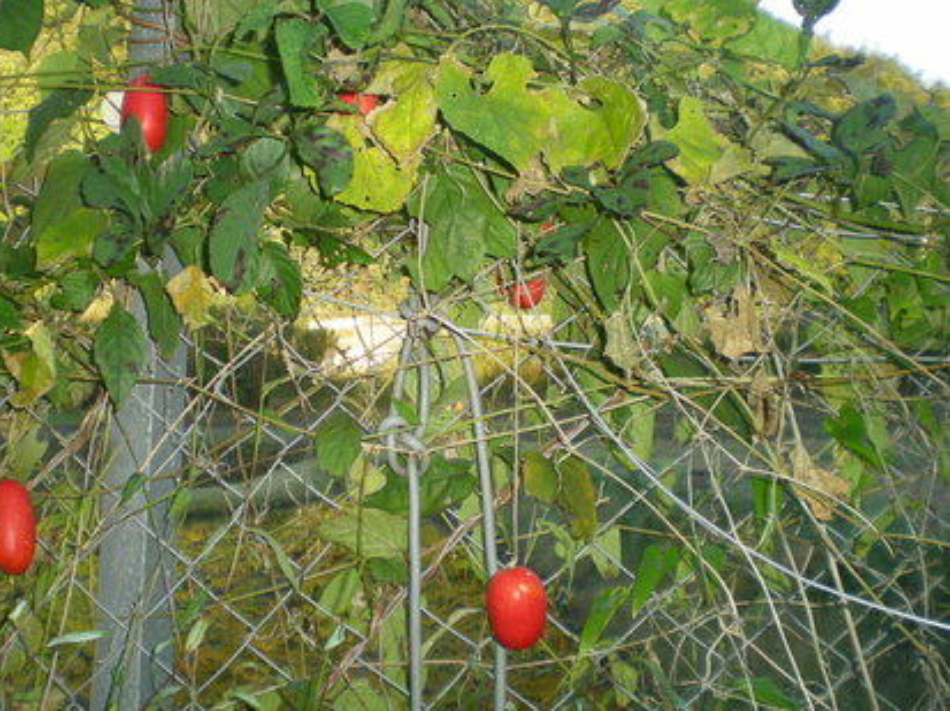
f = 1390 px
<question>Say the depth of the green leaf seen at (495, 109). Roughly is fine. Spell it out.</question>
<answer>thirty-one inches</answer>
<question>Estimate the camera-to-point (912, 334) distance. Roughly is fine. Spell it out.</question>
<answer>thirty-three inches</answer>
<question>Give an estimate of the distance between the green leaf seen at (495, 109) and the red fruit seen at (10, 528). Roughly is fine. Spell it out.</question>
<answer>seventeen inches</answer>
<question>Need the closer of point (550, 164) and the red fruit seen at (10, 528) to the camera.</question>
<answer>point (550, 164)</answer>
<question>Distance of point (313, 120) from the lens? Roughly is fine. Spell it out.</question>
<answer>thirty-two inches</answer>
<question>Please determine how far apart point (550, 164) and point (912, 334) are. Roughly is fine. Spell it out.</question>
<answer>ten inches</answer>
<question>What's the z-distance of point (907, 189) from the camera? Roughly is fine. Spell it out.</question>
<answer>thirty-two inches</answer>
